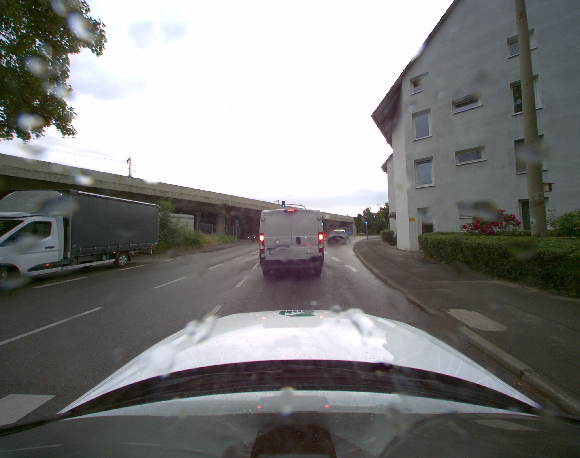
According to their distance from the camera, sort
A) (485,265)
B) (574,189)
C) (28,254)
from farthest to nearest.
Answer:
1. (574,189)
2. (28,254)
3. (485,265)

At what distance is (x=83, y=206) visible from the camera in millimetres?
8407

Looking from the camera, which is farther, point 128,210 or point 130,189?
point 130,189

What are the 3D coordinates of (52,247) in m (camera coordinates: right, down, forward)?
(-8.28, 0.68, 7.44)

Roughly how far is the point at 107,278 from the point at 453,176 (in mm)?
15887

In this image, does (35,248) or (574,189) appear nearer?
(35,248)

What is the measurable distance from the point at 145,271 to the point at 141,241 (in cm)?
326

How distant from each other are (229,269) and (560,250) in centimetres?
919

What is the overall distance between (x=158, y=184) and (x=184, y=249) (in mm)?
13663

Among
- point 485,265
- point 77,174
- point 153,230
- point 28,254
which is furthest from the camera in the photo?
point 77,174

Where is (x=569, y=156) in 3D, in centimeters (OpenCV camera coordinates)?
(1135, -290, 894)

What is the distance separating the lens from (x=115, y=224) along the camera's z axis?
9966 millimetres

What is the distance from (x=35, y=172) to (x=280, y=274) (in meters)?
26.9

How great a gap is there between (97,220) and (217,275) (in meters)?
5.95

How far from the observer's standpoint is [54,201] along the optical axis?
7.64 meters

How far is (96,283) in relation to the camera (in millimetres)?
6927

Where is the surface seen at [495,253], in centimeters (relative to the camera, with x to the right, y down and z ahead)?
(516, 65, 555)

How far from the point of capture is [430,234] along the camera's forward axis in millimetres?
9676

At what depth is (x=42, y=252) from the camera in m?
7.19

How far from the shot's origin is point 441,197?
37.7ft

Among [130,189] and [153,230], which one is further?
[130,189]

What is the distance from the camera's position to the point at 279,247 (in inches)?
265

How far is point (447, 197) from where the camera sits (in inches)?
446
